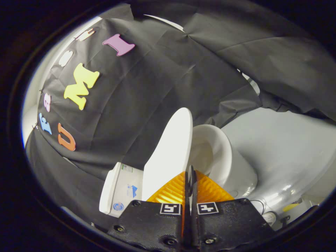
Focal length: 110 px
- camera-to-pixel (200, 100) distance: 0.914 meters
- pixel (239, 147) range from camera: 0.642 meters
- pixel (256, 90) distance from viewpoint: 0.769 meters
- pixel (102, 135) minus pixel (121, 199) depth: 0.611 meters
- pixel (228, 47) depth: 0.402 meters
